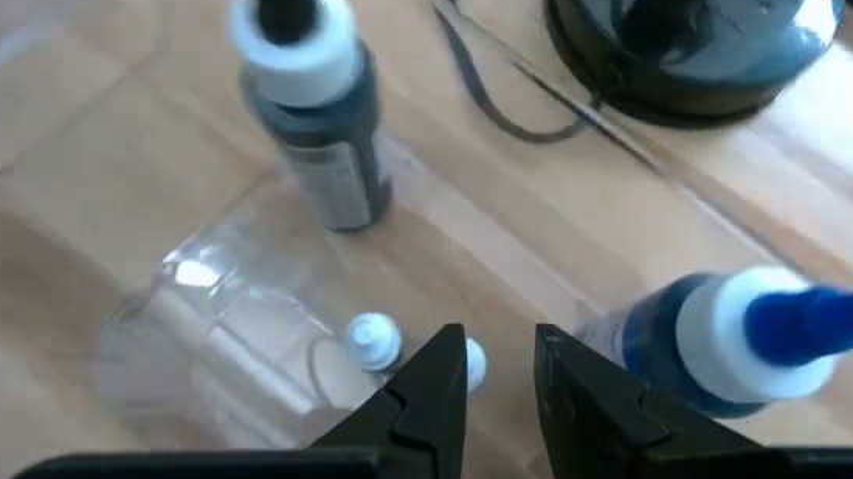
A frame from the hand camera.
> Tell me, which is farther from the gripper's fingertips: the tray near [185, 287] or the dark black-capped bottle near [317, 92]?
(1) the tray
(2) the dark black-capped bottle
(1) the tray
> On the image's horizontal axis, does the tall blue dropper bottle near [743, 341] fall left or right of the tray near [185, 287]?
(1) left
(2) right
(2) right
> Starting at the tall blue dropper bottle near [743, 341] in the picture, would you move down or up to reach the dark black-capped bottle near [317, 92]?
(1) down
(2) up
(2) up
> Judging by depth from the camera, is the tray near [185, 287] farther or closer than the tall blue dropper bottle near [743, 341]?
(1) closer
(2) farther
(2) farther
